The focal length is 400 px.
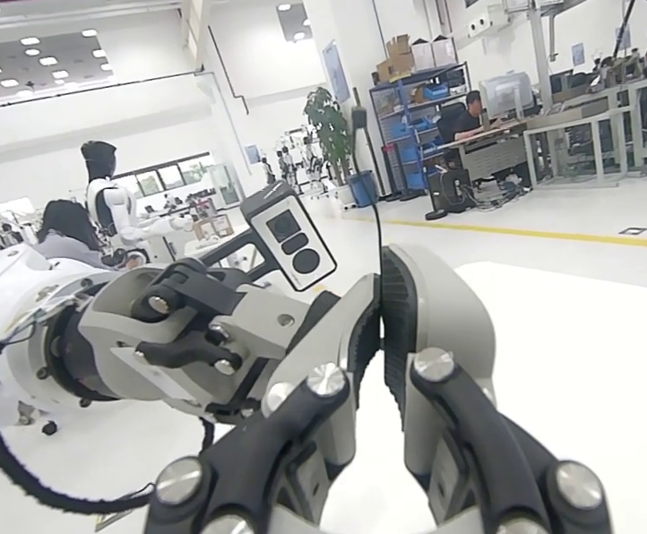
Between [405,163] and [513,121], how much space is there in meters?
1.30

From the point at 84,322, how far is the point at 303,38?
292.59 inches

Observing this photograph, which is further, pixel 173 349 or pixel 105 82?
pixel 105 82

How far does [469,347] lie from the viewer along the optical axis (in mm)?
89

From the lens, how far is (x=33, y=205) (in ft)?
20.89

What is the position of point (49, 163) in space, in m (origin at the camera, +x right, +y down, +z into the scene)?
(-3.847, -1.496, 6.429)

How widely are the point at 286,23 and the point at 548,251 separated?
6040mm

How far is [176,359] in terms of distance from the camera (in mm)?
164

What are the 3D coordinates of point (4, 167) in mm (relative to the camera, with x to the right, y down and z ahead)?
(-4318, -1390, 6291)

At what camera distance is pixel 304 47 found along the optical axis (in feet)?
21.73

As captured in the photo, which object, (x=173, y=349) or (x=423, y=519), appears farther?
(x=423, y=519)

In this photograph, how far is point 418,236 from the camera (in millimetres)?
3500

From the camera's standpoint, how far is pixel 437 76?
4.03 meters

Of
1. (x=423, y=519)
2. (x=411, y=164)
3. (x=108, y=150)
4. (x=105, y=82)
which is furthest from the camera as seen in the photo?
(x=105, y=82)

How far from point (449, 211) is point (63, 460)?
338.9 centimetres

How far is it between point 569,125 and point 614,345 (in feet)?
12.53

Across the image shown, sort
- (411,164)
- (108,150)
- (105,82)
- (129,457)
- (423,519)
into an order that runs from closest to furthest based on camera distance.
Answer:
(423,519) < (129,457) < (108,150) < (411,164) < (105,82)

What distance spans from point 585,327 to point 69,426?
2.63m

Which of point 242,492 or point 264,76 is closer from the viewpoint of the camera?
point 242,492

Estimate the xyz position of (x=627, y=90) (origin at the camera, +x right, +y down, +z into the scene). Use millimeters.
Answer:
(2413, -1396, 2819)

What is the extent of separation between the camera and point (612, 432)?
31.8 centimetres

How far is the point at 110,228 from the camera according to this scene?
110.56 inches

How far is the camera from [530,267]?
2179 mm
